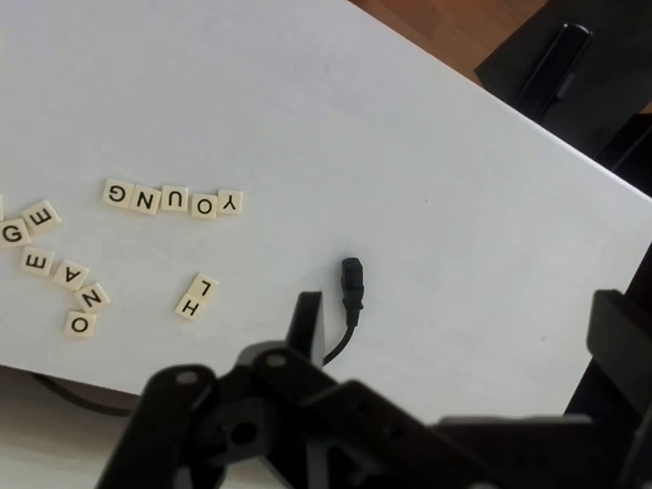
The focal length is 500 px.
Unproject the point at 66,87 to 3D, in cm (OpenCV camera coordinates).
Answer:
(-17.5, -10.7, 35.5)

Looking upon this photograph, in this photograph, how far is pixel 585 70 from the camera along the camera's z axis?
3.746ft

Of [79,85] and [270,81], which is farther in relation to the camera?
[270,81]

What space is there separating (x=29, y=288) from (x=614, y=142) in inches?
50.70

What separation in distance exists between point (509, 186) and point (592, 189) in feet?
0.338

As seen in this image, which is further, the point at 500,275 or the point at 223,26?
the point at 500,275

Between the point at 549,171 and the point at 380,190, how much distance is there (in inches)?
7.08

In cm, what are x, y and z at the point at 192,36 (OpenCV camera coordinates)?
(-9.5, -14.9, 36.8)

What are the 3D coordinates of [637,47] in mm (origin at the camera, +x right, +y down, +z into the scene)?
(762, -484, 1167)

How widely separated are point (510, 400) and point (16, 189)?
49.8cm

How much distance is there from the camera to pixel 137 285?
1.305 ft

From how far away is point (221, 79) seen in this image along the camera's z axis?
1.246ft

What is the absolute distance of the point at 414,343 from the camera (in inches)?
19.08

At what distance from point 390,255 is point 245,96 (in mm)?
184

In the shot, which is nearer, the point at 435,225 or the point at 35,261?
the point at 35,261

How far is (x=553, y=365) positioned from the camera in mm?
543

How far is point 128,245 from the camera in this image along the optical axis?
0.389 metres

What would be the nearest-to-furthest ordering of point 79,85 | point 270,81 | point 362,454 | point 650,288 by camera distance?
point 362,454 < point 79,85 < point 270,81 < point 650,288

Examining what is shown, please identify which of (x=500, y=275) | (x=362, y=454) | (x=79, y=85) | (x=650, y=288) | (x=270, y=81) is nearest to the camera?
(x=362, y=454)

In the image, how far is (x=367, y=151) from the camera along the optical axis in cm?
42.3

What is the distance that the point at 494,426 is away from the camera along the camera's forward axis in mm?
94

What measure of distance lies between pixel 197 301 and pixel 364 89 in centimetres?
22.0

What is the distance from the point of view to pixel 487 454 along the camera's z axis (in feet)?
0.275
